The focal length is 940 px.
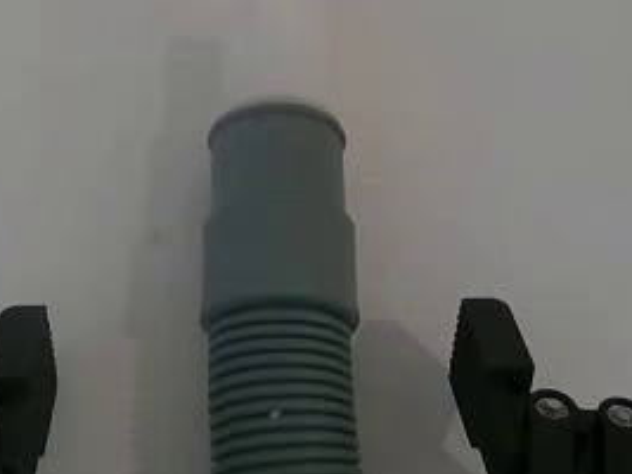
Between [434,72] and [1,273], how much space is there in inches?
3.82

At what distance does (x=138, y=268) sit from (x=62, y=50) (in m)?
0.053

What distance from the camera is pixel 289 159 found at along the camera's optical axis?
159 mm

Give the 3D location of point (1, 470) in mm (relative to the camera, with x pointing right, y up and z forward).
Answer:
(-48, -35, 137)

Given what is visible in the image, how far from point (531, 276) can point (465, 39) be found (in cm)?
5.4

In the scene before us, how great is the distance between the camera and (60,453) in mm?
163

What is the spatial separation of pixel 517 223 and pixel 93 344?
85 millimetres

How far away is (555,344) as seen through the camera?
17.9 cm

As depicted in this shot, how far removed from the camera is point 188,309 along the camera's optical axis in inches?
6.98

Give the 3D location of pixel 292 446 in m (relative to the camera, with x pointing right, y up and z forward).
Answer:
(-0.004, -0.033, 0.149)

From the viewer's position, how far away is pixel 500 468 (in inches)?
5.85

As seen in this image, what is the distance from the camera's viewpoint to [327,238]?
0.152 meters

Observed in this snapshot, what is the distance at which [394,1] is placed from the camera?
0.202 m

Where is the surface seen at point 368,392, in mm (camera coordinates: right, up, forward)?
(9, -28, 170)

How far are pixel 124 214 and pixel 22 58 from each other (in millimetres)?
43

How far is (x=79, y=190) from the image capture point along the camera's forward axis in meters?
0.184

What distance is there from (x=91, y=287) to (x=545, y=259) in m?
0.088

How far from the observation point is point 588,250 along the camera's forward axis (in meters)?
0.189
